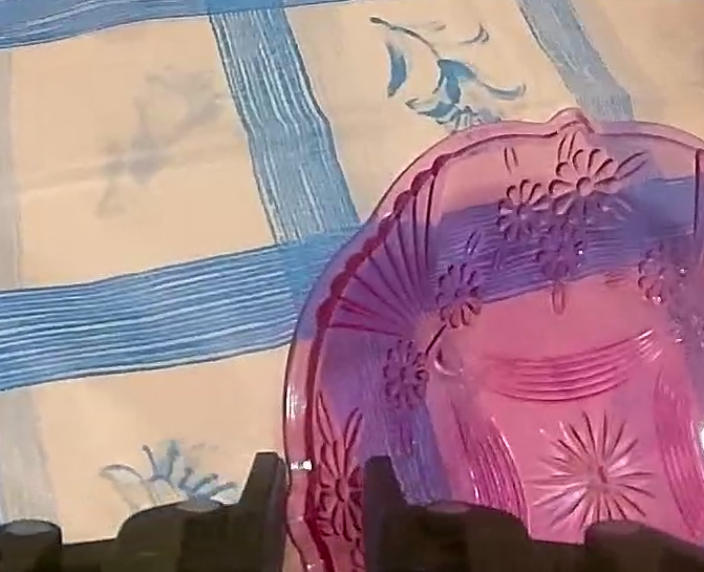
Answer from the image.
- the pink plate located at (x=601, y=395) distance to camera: 21.1 cm
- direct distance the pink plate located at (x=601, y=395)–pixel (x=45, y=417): 14.9 cm
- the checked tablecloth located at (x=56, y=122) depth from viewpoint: 21.8 cm
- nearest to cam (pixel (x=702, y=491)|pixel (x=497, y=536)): pixel (x=497, y=536)
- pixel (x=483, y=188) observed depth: 19.7 cm
